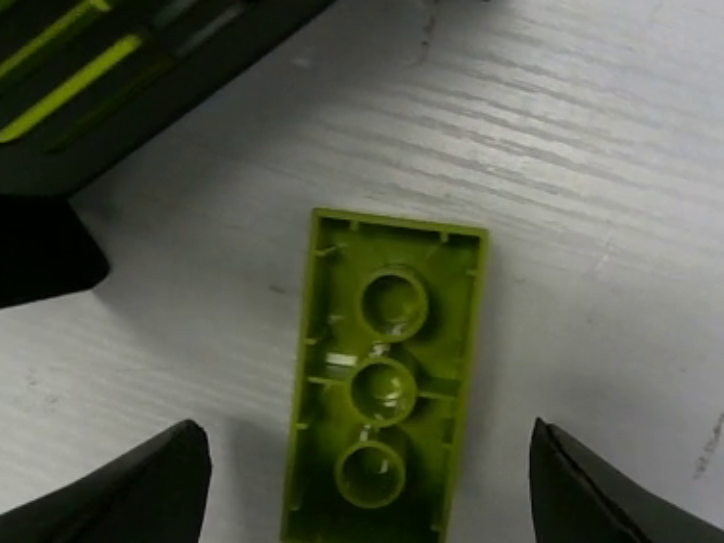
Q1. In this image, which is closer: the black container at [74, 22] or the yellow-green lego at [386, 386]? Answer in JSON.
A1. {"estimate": "black container"}

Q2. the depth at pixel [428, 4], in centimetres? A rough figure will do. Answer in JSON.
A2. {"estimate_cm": 15}

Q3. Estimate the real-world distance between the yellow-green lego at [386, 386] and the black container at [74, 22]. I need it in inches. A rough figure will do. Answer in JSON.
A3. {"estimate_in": 4}

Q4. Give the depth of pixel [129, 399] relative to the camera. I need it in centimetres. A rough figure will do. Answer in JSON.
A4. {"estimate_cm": 17}

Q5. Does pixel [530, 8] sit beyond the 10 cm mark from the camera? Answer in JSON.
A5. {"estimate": true}

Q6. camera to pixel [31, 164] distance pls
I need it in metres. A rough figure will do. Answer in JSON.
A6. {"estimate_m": 0.12}

